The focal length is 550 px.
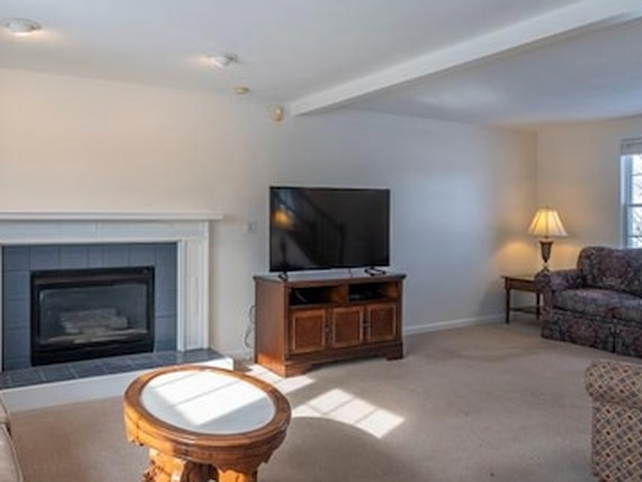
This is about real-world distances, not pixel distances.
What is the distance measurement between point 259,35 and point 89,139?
1731 mm

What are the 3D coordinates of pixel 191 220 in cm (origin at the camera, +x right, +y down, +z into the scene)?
(-107, -17, 435)

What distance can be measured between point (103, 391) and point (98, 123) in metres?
2.00

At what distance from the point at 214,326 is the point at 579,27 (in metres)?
3.36

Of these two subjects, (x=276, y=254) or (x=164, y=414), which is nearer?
(x=164, y=414)

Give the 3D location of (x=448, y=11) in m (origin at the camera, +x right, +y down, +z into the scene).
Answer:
(0.63, -1.17, 2.87)

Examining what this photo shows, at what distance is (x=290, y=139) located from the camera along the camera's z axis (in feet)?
16.5

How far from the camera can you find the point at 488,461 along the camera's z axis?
9.76ft

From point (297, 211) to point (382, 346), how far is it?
1392 mm

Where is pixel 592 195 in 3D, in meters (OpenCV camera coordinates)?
(2.97, -0.52, 6.52)

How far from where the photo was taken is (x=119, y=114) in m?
4.11

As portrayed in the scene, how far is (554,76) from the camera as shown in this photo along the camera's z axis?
14.0 ft

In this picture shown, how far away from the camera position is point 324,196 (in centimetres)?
484

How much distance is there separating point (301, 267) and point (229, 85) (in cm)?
163

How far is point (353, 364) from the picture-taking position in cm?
475

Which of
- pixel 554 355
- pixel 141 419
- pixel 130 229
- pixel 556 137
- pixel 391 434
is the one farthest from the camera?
pixel 556 137

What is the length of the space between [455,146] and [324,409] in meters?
3.66

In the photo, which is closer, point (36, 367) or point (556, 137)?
point (36, 367)

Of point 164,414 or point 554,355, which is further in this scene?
point 554,355

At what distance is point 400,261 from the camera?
230 inches

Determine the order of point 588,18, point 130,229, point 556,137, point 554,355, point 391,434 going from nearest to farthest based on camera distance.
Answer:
point 588,18 < point 391,434 < point 130,229 < point 554,355 < point 556,137

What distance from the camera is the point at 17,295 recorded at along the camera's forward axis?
12.3 feet

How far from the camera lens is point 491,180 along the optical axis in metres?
6.60
